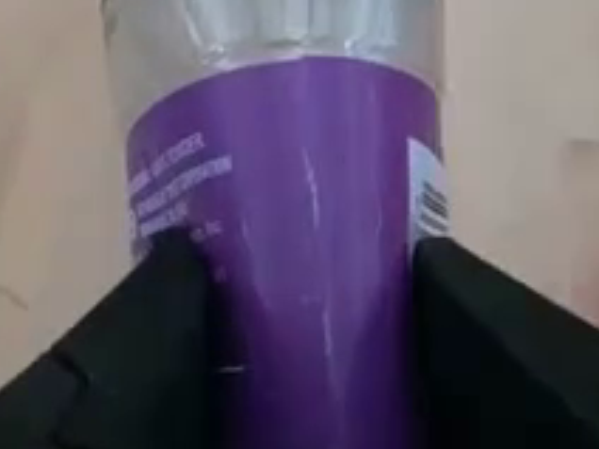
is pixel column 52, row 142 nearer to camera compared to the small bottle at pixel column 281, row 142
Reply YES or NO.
NO
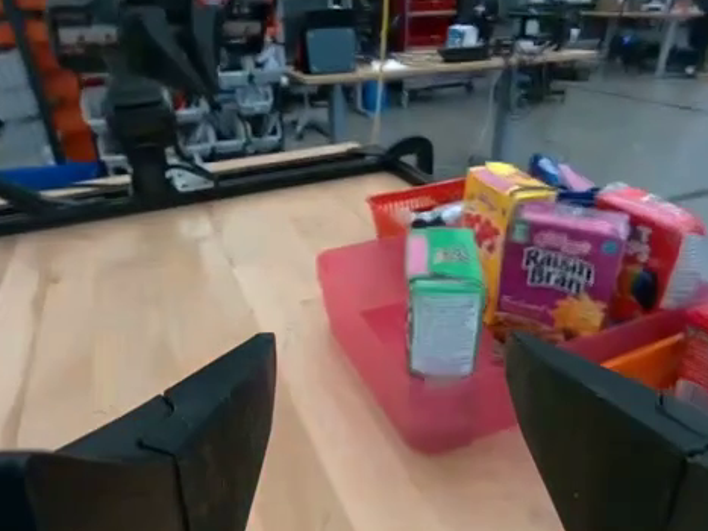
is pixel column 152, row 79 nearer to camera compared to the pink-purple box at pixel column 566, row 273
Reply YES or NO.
NO
